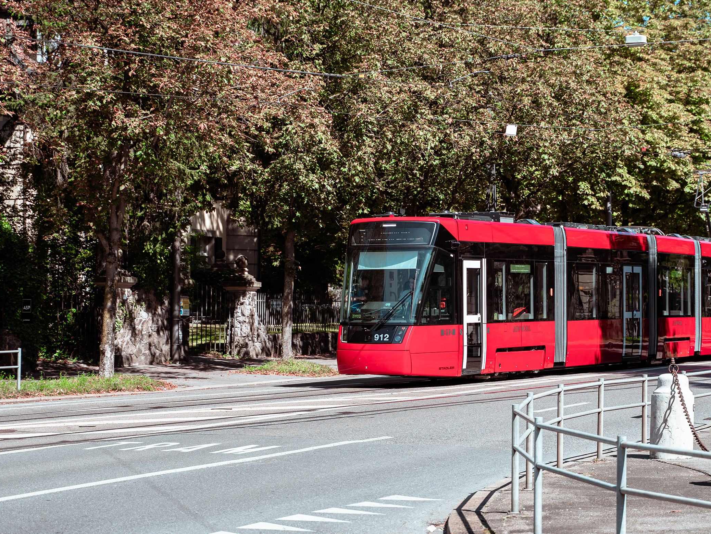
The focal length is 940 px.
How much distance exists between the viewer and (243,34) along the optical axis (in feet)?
67.1

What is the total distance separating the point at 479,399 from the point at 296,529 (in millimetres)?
9749

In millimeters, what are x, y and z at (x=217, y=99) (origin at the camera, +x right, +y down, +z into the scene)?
(-2855, -3473, 19644)

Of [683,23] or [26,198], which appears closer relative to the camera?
[26,198]

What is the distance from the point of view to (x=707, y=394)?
12.6 meters

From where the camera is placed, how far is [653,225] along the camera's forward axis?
40289 mm

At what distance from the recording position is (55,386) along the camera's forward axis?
19.1 metres

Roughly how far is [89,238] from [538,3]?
17.6 meters

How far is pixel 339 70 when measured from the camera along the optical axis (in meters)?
26.5

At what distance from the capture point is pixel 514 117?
1122 inches

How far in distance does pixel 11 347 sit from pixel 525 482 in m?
17.2

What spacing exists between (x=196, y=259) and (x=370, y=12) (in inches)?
542

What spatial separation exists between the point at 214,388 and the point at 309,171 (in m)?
6.16

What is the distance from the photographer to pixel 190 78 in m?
19.2

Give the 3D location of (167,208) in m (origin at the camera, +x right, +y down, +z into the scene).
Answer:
(-5.07, -1.59, 25.60)

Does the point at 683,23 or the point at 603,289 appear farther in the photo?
the point at 683,23

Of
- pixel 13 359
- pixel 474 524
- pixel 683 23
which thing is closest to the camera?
pixel 474 524

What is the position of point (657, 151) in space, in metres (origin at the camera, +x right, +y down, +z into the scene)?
(11.80, -4.53, 36.48)

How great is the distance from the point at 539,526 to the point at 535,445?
692mm

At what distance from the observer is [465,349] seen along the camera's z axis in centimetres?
1935

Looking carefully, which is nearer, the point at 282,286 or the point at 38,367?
the point at 38,367

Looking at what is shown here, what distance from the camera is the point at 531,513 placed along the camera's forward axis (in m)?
7.24

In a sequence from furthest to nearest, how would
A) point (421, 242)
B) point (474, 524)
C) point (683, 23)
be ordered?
point (683, 23), point (421, 242), point (474, 524)
